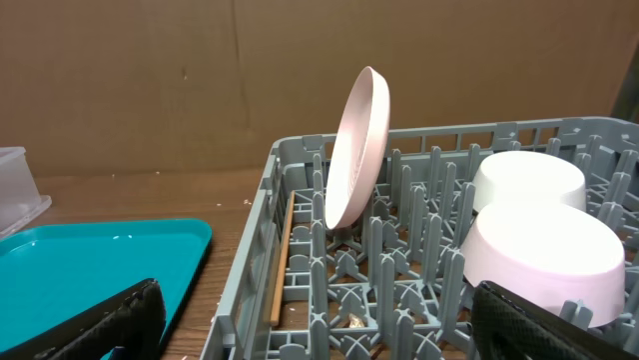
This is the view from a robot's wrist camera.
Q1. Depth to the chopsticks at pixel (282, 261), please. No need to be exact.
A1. 352 millimetres

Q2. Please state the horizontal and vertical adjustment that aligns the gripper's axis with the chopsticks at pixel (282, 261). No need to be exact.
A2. 39 millimetres left; 157 millimetres down

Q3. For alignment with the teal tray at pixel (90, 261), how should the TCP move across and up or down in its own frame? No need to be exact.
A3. 288 millimetres left; 193 millimetres down

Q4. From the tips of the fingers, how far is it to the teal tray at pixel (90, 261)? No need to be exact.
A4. 429 millimetres

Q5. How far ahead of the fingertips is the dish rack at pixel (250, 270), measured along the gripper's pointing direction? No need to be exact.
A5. 125 millimetres

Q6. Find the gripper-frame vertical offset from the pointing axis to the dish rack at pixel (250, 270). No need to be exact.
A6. 97 millimetres down

